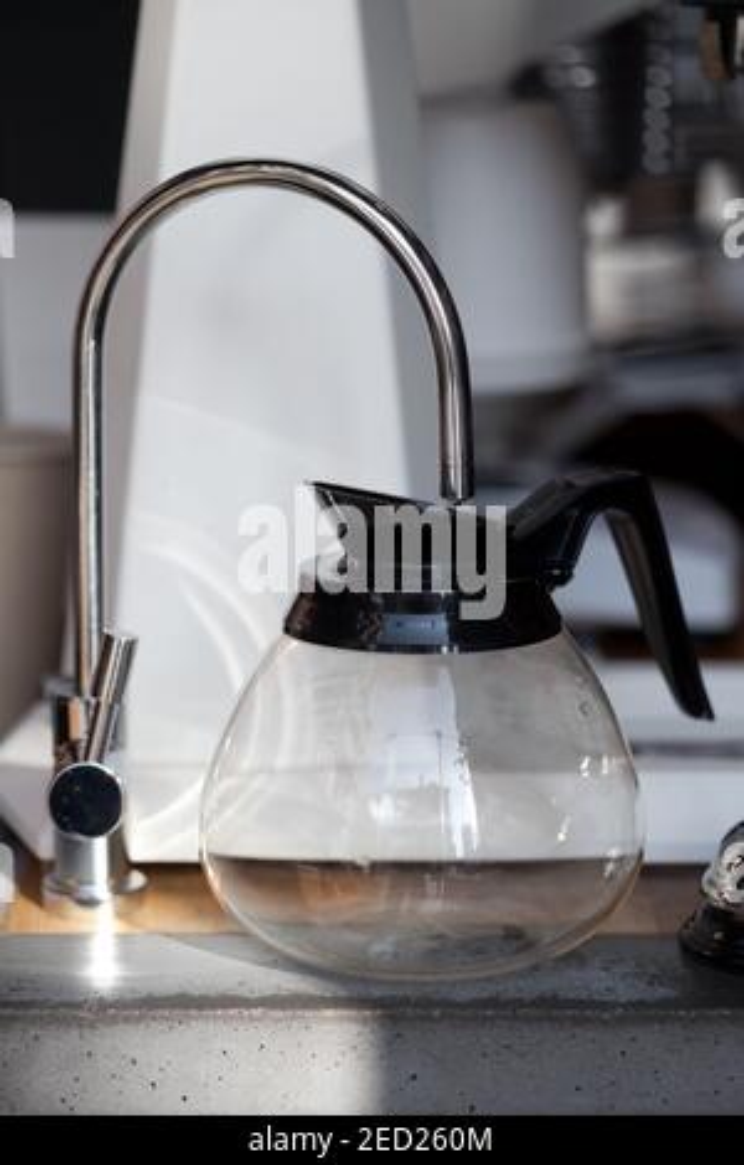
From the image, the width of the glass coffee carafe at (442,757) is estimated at 15.9 centimeters.
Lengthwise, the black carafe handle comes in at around 10.7 centimeters.
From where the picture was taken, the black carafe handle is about 111.9 centimeters away.
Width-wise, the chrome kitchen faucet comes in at 14.5 centimeters.
